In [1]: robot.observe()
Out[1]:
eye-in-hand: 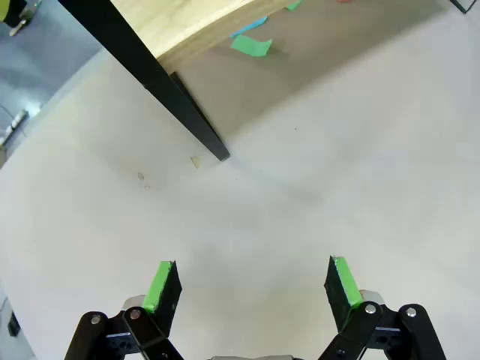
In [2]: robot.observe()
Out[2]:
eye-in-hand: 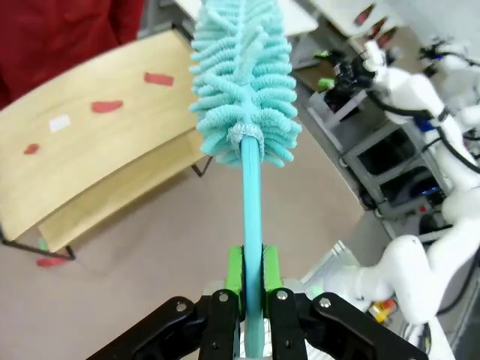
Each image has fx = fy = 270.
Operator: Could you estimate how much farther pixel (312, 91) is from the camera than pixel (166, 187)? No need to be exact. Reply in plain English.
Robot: From the viewpoint, pixel (312, 91) is farther than pixel (166, 187) by approximately 162 cm.
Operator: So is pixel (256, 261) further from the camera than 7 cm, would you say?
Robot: Yes
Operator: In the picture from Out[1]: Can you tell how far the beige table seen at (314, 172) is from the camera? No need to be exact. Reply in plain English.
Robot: The camera is separated from the beige table seen at (314, 172) by 24 cm.
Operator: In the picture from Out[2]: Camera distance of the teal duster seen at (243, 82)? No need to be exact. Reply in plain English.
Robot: The teal duster seen at (243, 82) sits 14 cm from the camera.
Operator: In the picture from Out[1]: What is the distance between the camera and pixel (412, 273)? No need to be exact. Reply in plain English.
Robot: The depth of pixel (412, 273) is 21 cm.
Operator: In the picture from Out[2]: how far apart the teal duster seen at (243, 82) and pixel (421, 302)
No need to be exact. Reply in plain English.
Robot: Pixel (421, 302) lies at a distance from the teal duster seen at (243, 82) of about 70 cm.
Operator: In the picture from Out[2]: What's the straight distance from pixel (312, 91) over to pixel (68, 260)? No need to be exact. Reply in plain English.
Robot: Measured in 3D, the distance from pixel (312, 91) to pixel (68, 260) is 229 cm.
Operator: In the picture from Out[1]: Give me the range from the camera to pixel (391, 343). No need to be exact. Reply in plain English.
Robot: The distance from the camera to pixel (391, 343) is 8 cm.
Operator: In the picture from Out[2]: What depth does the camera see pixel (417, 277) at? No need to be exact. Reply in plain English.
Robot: Seen from the camera, pixel (417, 277) lies at a depth of 56 cm.
